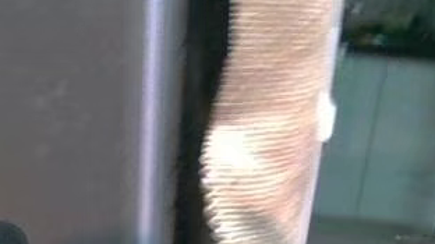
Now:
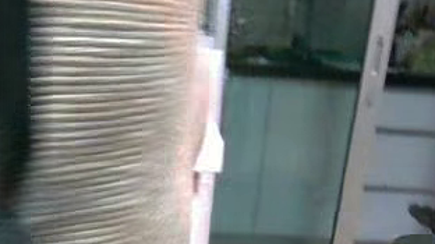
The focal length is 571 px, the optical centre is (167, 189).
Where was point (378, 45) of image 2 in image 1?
out of view
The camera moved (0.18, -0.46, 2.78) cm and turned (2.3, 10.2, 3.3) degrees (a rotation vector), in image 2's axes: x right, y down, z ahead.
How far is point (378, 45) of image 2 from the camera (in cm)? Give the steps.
Match in image 1: out of view, so can't triangulate
Depth ≈ 114.6 cm
